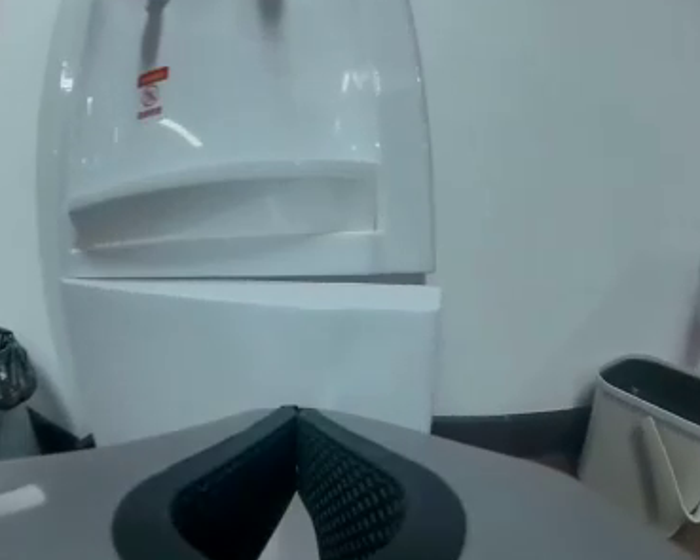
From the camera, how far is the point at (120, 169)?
Roughly 0.171 metres.
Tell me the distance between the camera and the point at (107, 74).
0.159 metres or so.
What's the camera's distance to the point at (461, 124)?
Close to 0.156 metres.
